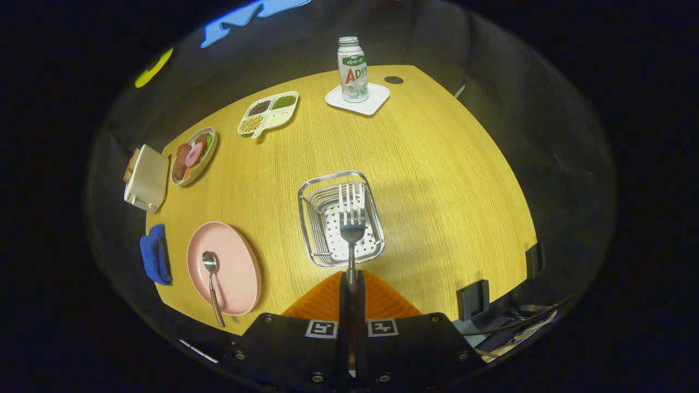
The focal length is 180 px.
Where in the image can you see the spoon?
(212, 283)

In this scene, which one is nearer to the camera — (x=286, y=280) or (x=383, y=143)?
(x=286, y=280)

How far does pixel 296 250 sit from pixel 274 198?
0.110 meters

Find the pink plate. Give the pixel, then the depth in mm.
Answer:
(235,261), 246 mm

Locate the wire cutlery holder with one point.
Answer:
[340, 219]

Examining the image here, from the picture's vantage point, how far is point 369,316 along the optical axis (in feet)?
0.250

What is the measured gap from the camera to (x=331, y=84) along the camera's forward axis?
39.3cm

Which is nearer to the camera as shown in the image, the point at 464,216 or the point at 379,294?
the point at 379,294

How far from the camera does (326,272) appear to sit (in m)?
0.241

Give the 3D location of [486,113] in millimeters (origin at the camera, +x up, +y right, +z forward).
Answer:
(403, 532, 465)

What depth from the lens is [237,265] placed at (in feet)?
0.799

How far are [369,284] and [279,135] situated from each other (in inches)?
14.46

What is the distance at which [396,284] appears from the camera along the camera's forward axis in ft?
0.739

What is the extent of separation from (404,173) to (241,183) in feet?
1.031

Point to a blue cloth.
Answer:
(155,254)

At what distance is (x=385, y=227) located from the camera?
0.843 ft

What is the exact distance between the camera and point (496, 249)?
22.3 cm

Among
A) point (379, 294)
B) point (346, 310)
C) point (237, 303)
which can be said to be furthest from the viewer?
point (237, 303)

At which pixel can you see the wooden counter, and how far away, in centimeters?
(437, 179), 27.5 centimeters

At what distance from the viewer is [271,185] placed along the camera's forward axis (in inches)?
11.67

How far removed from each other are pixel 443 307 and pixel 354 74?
0.515 m

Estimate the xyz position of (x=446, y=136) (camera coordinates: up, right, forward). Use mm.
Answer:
(151, 189, 304)
